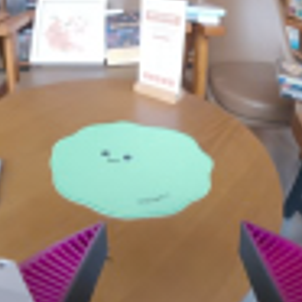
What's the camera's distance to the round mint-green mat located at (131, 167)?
About 42.6 cm
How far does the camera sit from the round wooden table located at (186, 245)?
About 32.1 cm
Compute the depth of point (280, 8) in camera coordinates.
About 115.1 cm
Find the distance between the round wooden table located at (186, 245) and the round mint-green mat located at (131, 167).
About 15.3 cm
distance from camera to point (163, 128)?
About 52.0 cm
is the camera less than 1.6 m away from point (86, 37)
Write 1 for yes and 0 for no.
1
